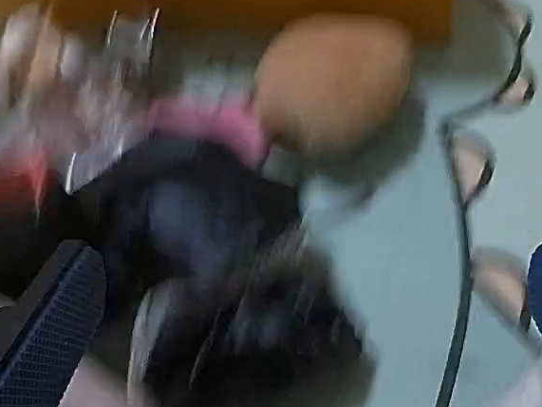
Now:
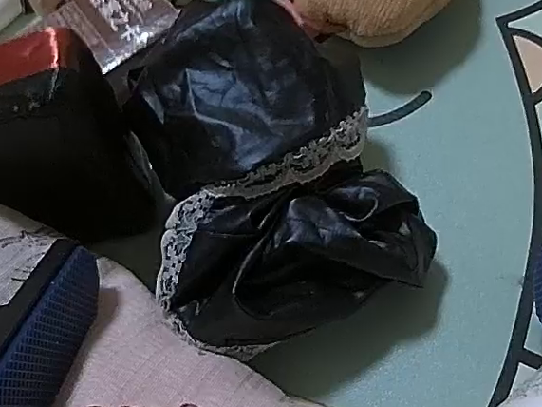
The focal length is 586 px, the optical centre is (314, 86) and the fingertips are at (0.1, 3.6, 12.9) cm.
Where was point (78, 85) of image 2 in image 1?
[65, 208]
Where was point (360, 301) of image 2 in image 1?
[299, 382]
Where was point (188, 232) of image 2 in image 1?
[156, 325]
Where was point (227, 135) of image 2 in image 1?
[185, 248]
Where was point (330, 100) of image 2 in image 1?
[274, 223]
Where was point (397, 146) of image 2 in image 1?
[339, 244]
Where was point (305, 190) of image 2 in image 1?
[252, 293]
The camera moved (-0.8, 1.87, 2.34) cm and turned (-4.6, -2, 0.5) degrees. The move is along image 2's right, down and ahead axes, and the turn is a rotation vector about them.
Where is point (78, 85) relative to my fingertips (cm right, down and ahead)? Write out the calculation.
In image 1: (65, 208)
Lens distortion: too large to triangulate
Estimated depth ≈ 11.0 cm
Right of the camera ≈ -4.7 cm
Down from the camera ≈ 0.0 cm
From the fingertips = (right, down, depth) - fingertips = (-4.7, 0.0, 11.0) - (0.1, 3.6, 12.9) = (-4.8, -3.6, -1.9) cm
Between the fingers? no
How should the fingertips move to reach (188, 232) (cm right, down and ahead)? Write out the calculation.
In image 1: (156, 325)
Lens distortion: too large to triangulate
Estimated depth ≈ 11.4 cm
Right of the camera ≈ -2.5 cm
Down from the camera ≈ 3.0 cm
From the fingertips = (right, down, depth) - fingertips = (-2.5, 3.0, 11.4) - (0.1, 3.6, 12.9) = (-2.6, -0.6, -1.5) cm
Between the fingers? maybe
